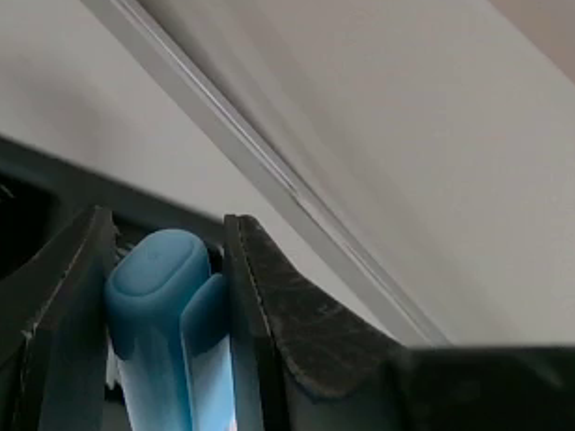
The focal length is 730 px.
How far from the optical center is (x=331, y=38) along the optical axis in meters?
0.463

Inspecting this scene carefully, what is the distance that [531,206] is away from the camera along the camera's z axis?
0.504 m

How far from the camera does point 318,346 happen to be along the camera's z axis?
0.082m

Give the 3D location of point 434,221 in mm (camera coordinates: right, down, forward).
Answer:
(107, 3, 566)

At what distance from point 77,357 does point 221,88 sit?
0.474 m

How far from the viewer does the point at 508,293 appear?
23.51 inches

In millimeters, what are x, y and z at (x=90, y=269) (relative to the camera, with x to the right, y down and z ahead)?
(-30, 8, 111)

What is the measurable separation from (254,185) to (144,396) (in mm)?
415

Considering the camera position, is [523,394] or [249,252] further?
[249,252]

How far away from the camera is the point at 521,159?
1.552 feet

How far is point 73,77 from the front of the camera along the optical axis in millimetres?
449

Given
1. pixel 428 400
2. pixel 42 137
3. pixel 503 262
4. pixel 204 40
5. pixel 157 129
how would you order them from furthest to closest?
1. pixel 503 262
2. pixel 204 40
3. pixel 157 129
4. pixel 42 137
5. pixel 428 400

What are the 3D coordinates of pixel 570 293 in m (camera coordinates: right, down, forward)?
(0.202, 0.055, 0.561)

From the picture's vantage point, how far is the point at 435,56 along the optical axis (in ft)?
1.435

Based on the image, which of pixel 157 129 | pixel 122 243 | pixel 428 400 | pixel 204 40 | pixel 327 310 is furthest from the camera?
pixel 204 40

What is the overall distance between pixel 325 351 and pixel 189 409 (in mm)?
74

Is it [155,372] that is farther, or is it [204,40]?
[204,40]

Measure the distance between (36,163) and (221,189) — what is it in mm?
246

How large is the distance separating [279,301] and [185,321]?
40 millimetres

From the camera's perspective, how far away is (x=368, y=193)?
1.886 ft

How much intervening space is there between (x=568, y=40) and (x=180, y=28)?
0.262 m

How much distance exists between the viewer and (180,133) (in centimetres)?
50.6

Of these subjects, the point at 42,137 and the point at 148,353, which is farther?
the point at 42,137
